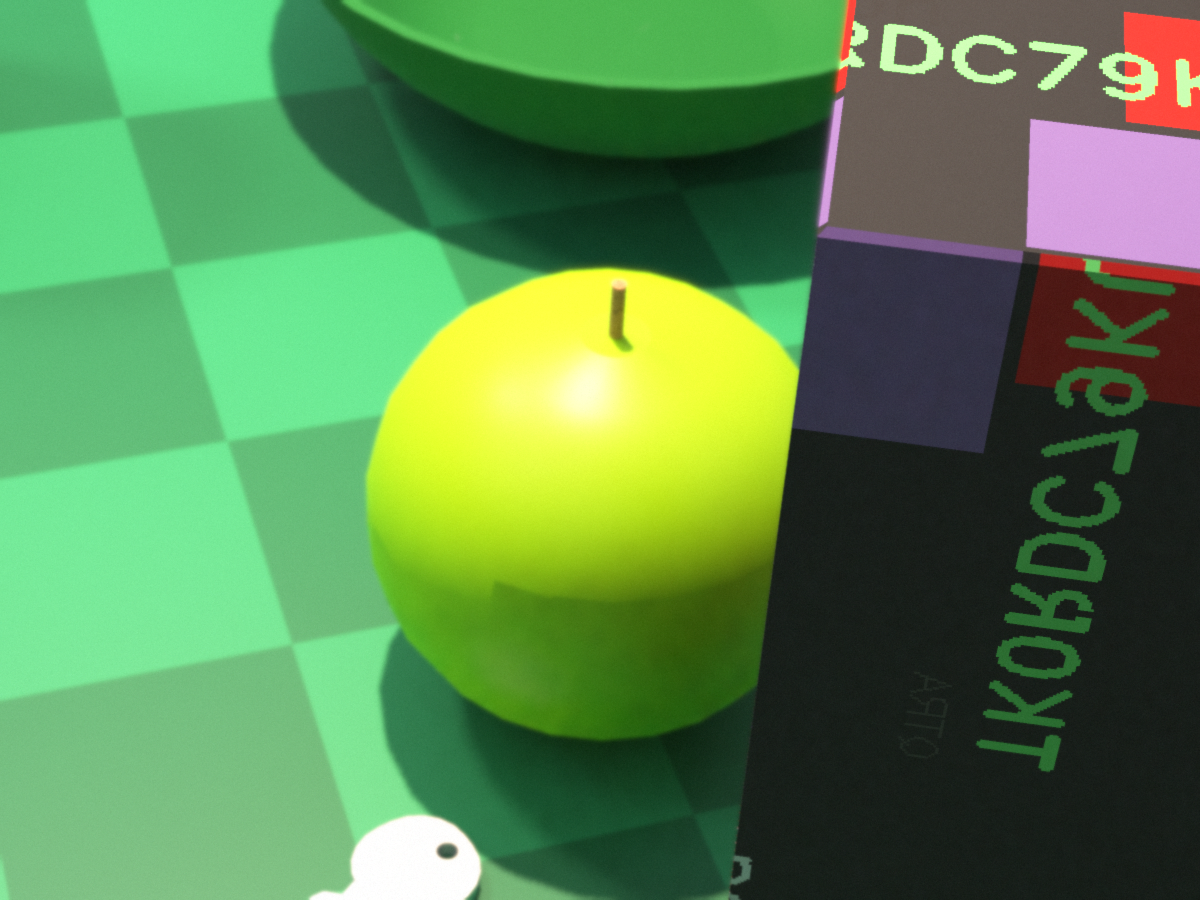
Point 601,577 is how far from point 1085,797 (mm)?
Around 117 mm.
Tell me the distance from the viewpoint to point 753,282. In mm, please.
534 mm, roughly.
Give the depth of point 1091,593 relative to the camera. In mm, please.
About 269 mm from the camera.
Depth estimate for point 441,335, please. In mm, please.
About 422 mm.
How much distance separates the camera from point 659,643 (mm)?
Roughly 397 mm from the viewpoint.
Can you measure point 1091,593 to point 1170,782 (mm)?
~30 mm
